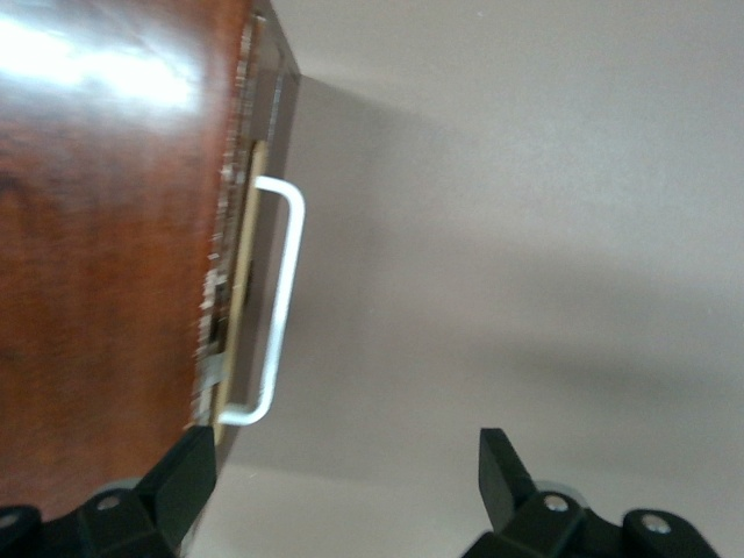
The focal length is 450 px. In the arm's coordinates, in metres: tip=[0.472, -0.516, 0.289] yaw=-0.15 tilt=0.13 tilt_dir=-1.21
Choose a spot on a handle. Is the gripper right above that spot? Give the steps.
Handle: at (293, 237)
Where the gripper would land: (346, 288)
Error right in the image ≈ -0.031 m
Error up in the image ≈ 0.067 m
Image right, in the arm's axes = (cos(yaw), sin(yaw)) = (cos(-0.15), sin(-0.15)) = (0.989, -0.149)
Image up, in the arm's axes = (-sin(yaw), cos(yaw)) = (0.149, 0.989)
Move = error right × image right + error up × image up = -0.031 × (0.989, -0.149) + 0.067 × (0.149, 0.989) = (-0.021, 0.071) m
Target = tip + move = (0.472, -0.516) + (-0.021, 0.071) = (0.451, -0.445) m
Length of the move = √((-0.021)² + 0.071²) = 0.074 m
Lined up (within 0.02 m)? 0.074 ≥ 0.02, so no
